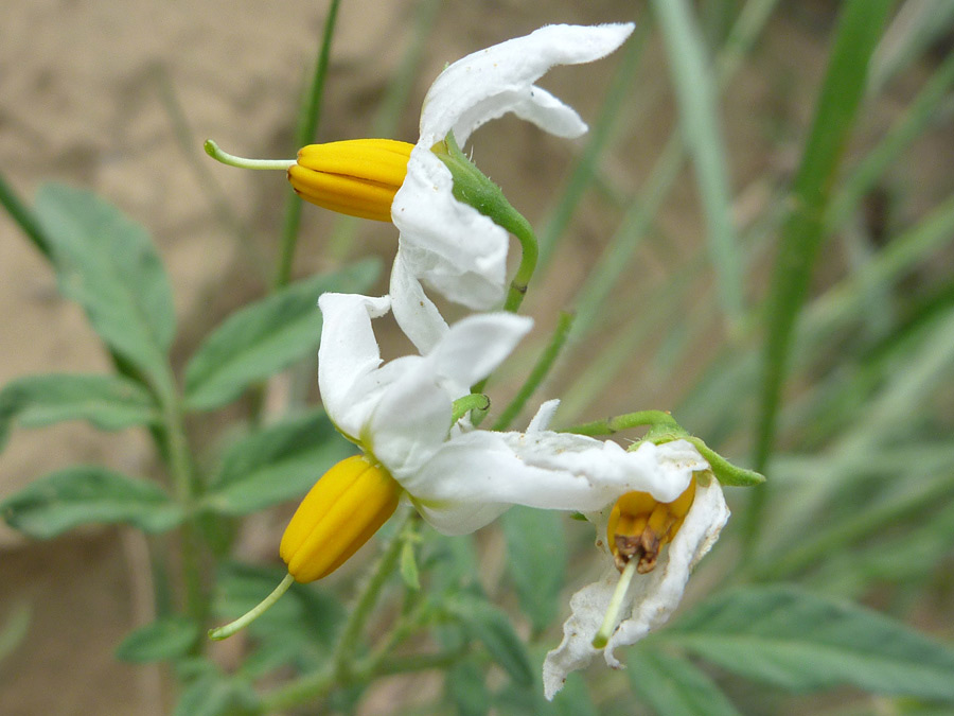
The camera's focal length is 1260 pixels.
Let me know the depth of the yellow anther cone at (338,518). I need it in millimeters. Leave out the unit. 68
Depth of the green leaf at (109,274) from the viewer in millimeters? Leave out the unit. 103
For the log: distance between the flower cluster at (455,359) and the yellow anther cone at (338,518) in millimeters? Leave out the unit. 12
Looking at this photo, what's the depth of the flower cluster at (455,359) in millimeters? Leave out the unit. 63
